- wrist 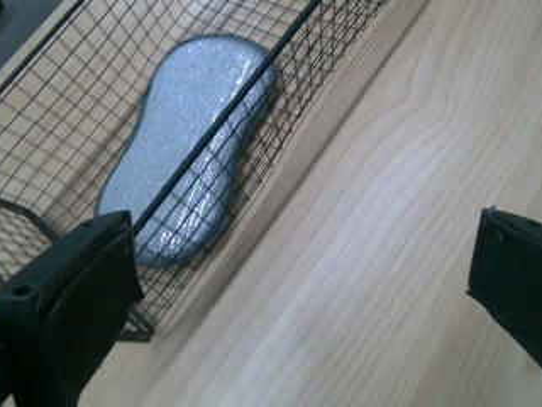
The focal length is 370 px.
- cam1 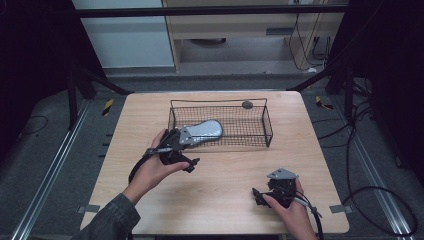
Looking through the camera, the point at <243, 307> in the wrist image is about 213mm away.
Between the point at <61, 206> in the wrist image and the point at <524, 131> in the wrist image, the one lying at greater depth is the point at <61, 206> in the wrist image.
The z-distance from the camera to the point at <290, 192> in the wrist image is 229mm.
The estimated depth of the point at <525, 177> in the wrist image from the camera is 200mm.
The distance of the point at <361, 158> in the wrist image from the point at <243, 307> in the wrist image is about 114mm.
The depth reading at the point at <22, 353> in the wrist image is 57mm.
